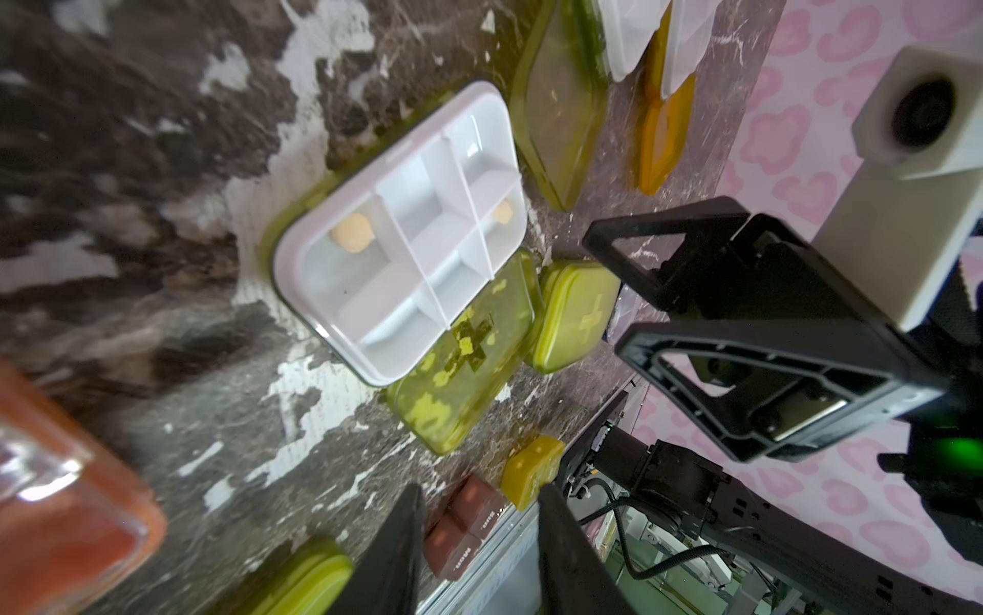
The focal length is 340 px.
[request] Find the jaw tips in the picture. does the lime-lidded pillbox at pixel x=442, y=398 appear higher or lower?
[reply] Higher.
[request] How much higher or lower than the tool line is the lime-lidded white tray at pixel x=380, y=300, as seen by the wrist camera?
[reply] Up by 4.1 centimetres.
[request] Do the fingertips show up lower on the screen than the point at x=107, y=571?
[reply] No.
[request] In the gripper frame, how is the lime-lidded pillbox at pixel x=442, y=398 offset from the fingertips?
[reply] Left by 2.0 centimetres / down by 3.4 centimetres / forward by 7.9 centimetres.
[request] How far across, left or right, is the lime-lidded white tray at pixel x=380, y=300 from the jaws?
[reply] Left by 3.1 centimetres.
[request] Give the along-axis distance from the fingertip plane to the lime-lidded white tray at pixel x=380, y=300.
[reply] Approx. 3.6 centimetres.
